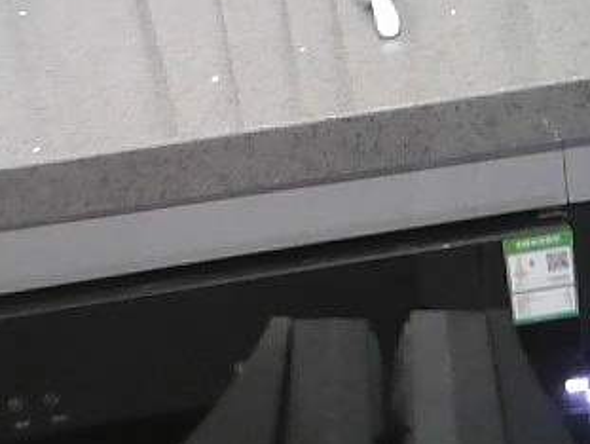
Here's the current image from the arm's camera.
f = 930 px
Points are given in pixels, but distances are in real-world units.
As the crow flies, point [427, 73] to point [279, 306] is 18.1 cm.
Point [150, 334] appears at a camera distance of 63.7 cm.
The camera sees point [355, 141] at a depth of 57.5 cm.
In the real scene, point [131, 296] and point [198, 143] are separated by 11.6 cm, point to point.
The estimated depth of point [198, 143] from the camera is 57.9 cm.
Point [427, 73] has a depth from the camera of 61.0 cm.
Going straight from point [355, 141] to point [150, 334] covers 18.9 cm.
